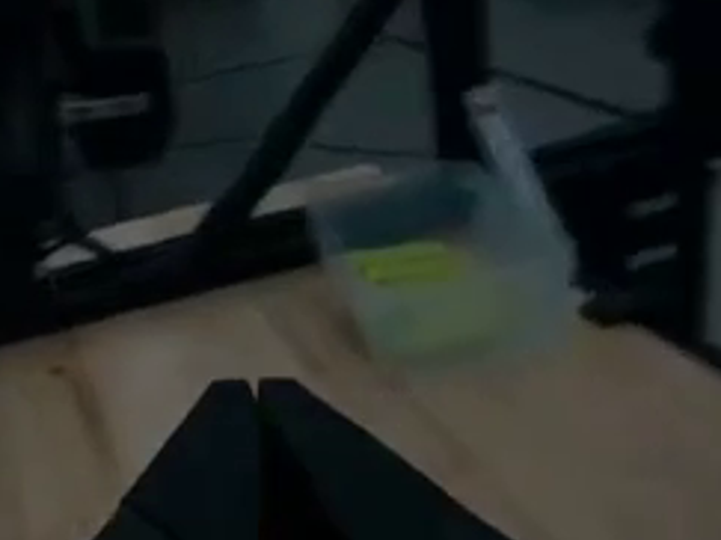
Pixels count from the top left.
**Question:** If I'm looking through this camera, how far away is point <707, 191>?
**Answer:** I'd say 0.865 meters.

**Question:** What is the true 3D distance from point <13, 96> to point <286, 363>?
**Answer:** It comes to 0.271 meters.

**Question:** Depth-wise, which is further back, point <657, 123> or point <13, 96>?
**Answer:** point <657, 123>

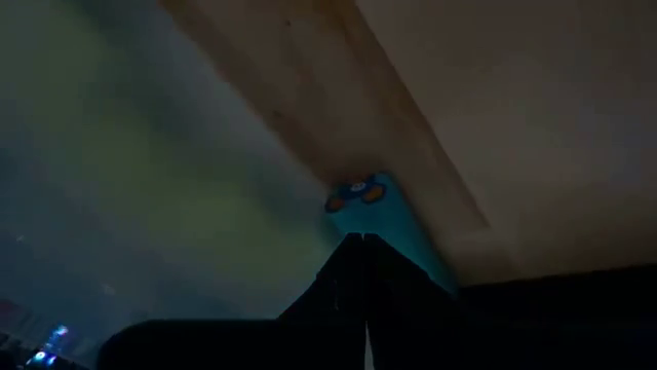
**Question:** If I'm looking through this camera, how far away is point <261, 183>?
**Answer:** I'd say 0.133 meters.

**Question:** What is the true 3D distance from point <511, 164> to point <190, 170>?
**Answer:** It comes to 0.120 meters.

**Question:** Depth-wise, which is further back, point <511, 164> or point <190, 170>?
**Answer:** point <190, 170>

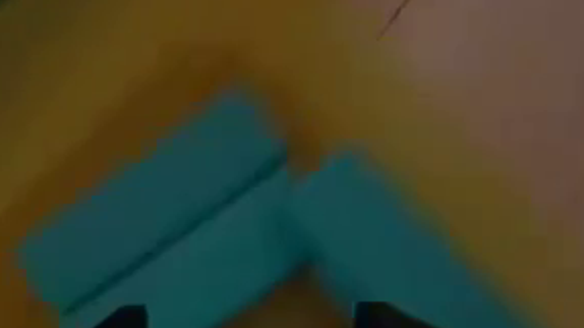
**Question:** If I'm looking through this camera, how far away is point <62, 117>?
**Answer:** I'd say 0.184 meters.

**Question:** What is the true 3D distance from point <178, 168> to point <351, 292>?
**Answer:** It comes to 0.054 meters.

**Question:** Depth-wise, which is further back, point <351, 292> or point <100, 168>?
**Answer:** point <100, 168>

